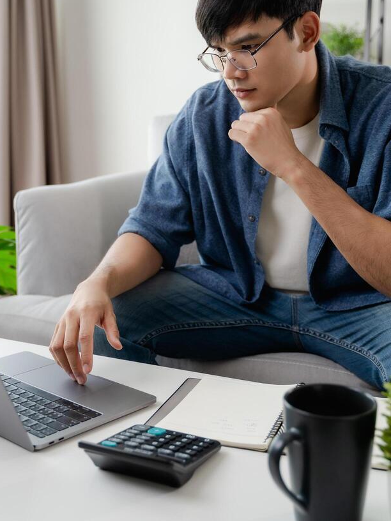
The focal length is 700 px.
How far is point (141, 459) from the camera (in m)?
0.699
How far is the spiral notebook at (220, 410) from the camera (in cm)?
83.9
